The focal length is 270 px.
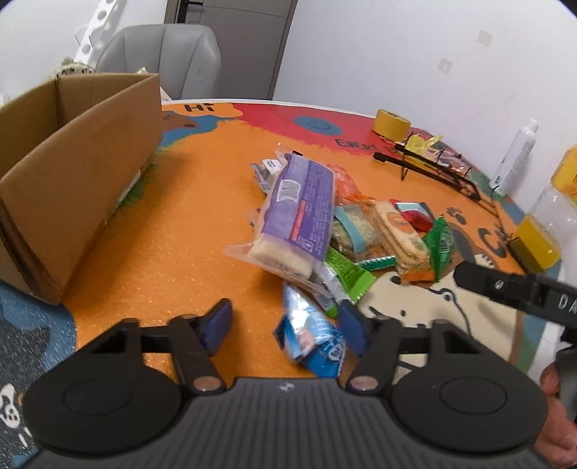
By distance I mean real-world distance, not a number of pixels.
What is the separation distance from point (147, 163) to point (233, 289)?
0.175 m

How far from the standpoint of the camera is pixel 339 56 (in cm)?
113.8

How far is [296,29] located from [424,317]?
192.9 centimetres

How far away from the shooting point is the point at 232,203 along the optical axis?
0.243 m

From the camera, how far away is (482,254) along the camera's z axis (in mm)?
293

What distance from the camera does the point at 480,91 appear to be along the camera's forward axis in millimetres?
584

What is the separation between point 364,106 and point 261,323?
1189 mm

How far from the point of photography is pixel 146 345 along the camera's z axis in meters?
0.085

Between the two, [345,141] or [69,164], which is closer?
[69,164]

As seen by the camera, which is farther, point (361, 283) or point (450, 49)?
point (450, 49)

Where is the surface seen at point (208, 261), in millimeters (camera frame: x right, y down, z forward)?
(-56, 14, 191)

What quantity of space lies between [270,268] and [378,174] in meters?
0.282

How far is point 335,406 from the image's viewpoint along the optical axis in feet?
0.170

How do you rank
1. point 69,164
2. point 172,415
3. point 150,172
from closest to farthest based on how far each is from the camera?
1. point 172,415
2. point 69,164
3. point 150,172

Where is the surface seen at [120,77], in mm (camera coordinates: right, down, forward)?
(-167, -165, 195)

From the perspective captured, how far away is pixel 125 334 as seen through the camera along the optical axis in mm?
80

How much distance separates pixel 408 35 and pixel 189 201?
1099mm

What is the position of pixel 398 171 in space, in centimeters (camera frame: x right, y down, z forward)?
(18.1, -11.3, 39.8)

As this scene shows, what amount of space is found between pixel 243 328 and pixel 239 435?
119 mm

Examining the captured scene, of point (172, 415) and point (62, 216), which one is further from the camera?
point (62, 216)

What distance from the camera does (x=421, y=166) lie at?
17.85 inches

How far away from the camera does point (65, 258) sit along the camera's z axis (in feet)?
0.396

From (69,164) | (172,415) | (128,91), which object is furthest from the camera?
(128,91)
